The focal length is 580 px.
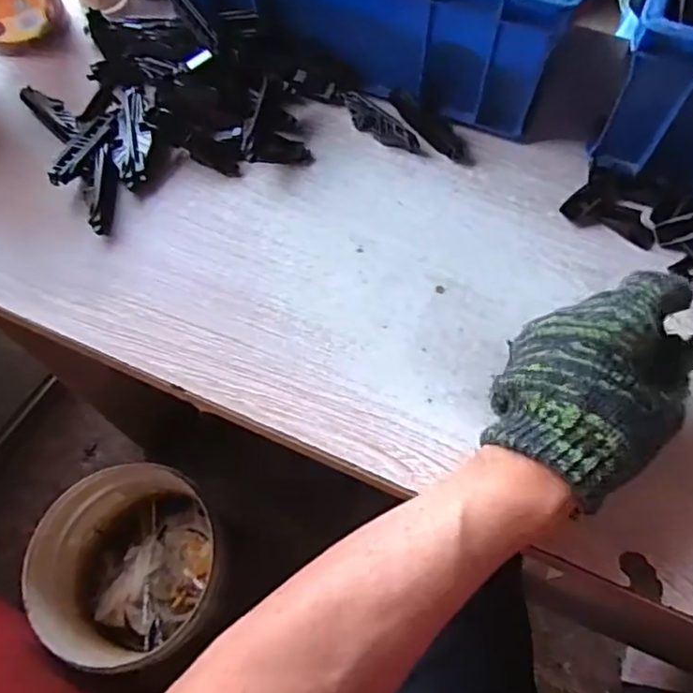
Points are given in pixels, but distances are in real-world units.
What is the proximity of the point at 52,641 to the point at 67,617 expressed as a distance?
0.054 metres

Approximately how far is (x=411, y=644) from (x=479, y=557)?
0.171ft

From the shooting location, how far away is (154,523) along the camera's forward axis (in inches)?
40.07

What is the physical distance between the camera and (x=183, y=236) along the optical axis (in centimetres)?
43.6

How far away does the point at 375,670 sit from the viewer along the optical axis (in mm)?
283

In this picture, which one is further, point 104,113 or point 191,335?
point 104,113

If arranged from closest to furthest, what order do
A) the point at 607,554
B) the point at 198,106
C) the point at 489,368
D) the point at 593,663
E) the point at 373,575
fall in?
1. the point at 373,575
2. the point at 607,554
3. the point at 489,368
4. the point at 198,106
5. the point at 593,663

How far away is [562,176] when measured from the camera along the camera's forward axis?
45.4 centimetres

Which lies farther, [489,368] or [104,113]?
[104,113]

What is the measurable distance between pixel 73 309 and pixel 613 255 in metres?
0.387

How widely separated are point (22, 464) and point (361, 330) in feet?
3.036

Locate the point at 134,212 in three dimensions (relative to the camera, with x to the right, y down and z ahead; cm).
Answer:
(-16.5, -10.5, 45.0)

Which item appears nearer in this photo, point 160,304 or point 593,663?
point 160,304

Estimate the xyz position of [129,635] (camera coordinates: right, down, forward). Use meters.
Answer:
(-0.329, 0.437, 0.921)

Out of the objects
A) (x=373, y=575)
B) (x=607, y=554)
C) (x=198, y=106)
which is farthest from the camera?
(x=198, y=106)

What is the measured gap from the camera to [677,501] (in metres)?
0.351

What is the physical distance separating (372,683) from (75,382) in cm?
80.0

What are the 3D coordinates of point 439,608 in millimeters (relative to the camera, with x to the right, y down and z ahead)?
(45, 126, 291)

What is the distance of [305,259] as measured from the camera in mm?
424

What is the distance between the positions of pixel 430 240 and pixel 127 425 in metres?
0.711

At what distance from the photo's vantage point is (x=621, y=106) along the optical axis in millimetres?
405

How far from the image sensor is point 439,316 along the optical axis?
406mm

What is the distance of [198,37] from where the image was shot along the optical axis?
18.09 inches
